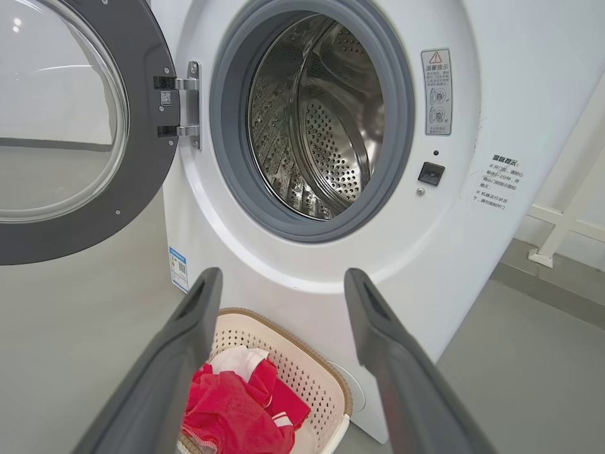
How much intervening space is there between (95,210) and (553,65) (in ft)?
1.888

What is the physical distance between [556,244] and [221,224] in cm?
101.1

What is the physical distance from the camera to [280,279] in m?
0.526

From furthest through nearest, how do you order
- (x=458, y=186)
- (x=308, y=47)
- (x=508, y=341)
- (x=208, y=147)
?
(x=508, y=341)
(x=308, y=47)
(x=208, y=147)
(x=458, y=186)

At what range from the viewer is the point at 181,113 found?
505 mm

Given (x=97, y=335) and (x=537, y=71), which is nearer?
(x=537, y=71)

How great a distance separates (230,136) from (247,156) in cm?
5.1

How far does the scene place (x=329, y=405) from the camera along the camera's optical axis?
490 mm

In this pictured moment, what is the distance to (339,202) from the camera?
2.632ft

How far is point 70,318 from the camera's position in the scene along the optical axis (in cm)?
62.4

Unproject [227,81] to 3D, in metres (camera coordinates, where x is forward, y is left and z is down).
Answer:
(0.477, 0.119, -0.230)

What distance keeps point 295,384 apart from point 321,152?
1.701 ft

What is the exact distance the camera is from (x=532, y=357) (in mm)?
797

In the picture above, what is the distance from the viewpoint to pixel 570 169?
38.45 inches

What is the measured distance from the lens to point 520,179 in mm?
294

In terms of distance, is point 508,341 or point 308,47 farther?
point 508,341

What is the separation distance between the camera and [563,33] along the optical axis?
0.246m

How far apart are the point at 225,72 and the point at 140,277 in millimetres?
575

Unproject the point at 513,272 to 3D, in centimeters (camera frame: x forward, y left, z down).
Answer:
(101.2, -64.7, 14.1)

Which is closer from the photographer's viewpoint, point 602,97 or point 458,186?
point 458,186

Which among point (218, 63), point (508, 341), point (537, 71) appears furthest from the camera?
point (508, 341)

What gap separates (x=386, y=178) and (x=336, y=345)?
27.2cm

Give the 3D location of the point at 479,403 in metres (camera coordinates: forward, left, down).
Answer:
(0.645, -0.350, 0.351)
